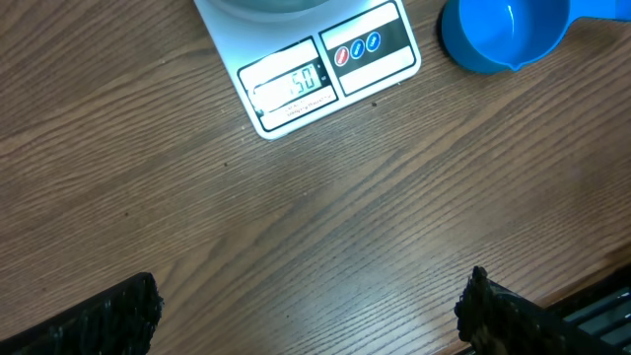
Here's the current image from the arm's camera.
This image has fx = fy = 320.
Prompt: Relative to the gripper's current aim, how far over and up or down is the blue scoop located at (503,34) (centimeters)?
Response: 16.5 to the right, then 6.4 up

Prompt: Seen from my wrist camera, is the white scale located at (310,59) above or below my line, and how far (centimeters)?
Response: 4.4 up

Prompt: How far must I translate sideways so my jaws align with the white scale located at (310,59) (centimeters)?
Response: 0.5 to the left

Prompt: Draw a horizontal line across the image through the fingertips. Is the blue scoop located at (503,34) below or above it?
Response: above

